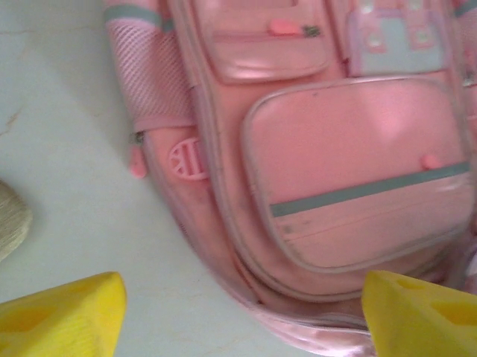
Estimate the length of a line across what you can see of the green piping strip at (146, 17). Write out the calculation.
True span ~ 4.6 cm
Edge pixels: (104, 11), (172, 22)
Span in pixels = sqrt((172 - 104)**2 + (22 - 11)**2) = 69 px
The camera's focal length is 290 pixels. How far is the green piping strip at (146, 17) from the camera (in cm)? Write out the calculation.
Distance from the camera = focal length * true span / span in pixels = 290 * 4.6 / 69 = 19.3 cm
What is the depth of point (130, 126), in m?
0.246
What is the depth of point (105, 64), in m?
0.246
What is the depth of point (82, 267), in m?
0.223
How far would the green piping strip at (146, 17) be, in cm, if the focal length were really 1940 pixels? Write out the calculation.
Distance from the camera = focal length * true span / span in pixels = 1940 * 4.6 / 69 = 129.3 cm
